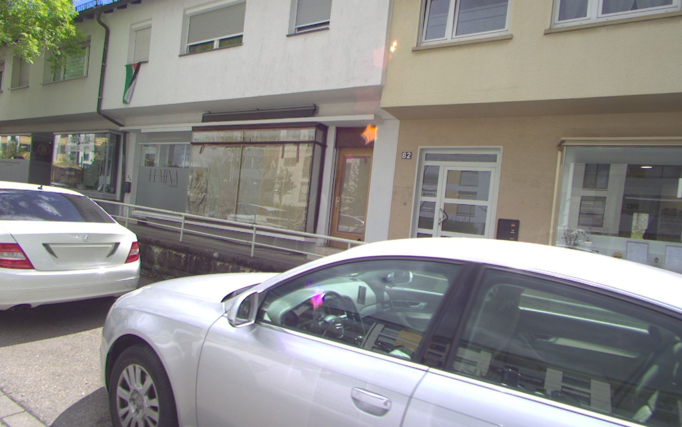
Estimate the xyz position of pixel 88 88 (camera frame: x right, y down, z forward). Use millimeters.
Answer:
(-8351, -3971, 13128)

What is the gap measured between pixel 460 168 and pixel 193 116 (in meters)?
7.93

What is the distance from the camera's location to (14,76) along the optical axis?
1628 cm

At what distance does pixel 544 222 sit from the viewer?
7197 millimetres

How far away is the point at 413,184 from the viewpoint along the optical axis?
8.42m

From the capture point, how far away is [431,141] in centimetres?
828

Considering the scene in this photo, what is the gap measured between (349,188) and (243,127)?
3.21 metres

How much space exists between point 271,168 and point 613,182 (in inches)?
368

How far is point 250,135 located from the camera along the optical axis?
10.3 m

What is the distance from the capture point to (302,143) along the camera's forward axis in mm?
9379

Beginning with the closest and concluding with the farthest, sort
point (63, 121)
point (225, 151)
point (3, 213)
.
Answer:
point (3, 213) < point (225, 151) < point (63, 121)

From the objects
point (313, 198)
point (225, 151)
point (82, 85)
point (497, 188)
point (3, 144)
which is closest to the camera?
point (497, 188)

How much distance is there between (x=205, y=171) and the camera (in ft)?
36.1

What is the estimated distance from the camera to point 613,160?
6.39 metres

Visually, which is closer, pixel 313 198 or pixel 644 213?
pixel 313 198

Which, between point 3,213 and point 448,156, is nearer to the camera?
point 3,213

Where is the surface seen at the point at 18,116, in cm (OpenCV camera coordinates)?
(-1284, -372, 1569)

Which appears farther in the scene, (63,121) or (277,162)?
(63,121)

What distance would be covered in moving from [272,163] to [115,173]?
7546mm

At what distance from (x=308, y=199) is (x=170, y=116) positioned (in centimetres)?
608

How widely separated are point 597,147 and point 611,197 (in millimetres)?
6088

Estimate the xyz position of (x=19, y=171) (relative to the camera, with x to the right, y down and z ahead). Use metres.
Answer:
(-13.75, -1.73, 16.82)

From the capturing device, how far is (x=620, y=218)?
12.6 metres
